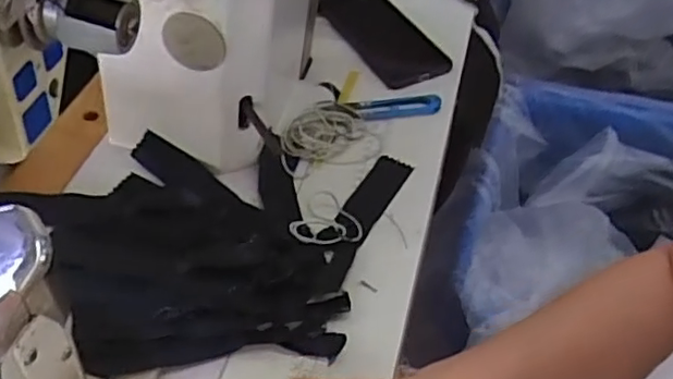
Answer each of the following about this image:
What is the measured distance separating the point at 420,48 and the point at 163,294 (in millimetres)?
380

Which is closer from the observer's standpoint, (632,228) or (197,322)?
(197,322)

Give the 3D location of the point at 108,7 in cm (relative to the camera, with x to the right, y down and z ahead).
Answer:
(-6.7, -5.3, 19.3)

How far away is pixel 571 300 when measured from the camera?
43.9 centimetres

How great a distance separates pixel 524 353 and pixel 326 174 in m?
0.26

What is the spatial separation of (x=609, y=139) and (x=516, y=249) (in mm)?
293

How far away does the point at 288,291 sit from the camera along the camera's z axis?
19.14 inches

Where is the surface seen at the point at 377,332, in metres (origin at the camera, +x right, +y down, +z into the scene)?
(0.029, 0.102, 0.469)

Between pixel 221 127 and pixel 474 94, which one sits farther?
pixel 474 94

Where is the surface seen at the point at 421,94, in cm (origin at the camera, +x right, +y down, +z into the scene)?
(8.6, -9.6, 66.8)

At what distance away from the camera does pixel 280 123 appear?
0.62 metres

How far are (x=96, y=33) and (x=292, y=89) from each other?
47.1 centimetres

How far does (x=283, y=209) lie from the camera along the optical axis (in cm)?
55.6

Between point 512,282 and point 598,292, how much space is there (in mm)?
256

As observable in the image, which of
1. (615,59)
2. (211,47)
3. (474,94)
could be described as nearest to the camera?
(211,47)

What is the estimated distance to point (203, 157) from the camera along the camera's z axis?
1.878 feet

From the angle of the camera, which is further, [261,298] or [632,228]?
[632,228]

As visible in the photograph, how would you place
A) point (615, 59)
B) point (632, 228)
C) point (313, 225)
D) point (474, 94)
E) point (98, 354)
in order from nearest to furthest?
point (98, 354)
point (313, 225)
point (474, 94)
point (632, 228)
point (615, 59)

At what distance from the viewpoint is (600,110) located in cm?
94.5

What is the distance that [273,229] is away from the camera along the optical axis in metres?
0.52

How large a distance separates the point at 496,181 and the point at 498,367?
0.49 m

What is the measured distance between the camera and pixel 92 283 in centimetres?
46.9

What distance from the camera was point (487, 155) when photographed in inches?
33.60
